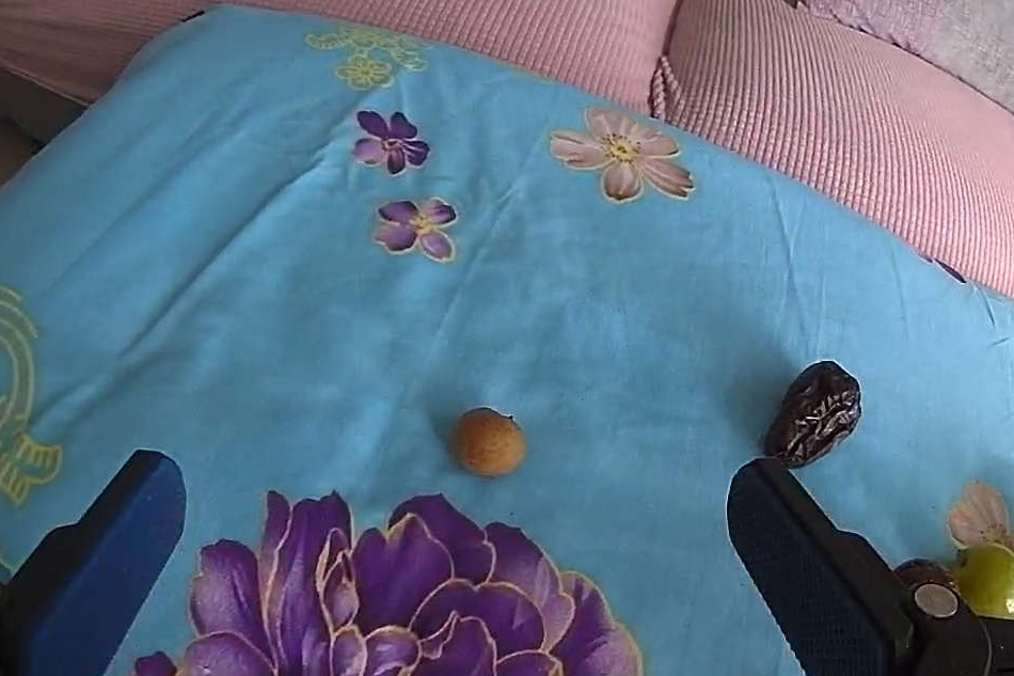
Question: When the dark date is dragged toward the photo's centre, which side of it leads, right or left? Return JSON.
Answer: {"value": "left"}

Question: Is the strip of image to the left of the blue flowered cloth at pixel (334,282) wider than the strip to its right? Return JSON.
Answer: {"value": "no"}

